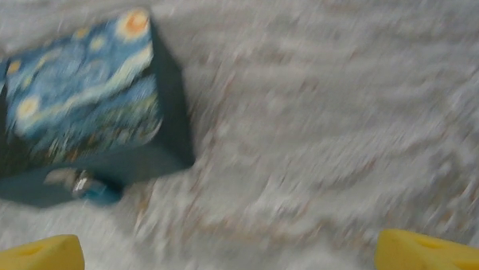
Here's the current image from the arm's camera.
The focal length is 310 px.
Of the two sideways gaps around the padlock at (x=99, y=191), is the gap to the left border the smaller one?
yes

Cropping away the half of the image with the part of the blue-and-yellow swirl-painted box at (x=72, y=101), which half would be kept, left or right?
right

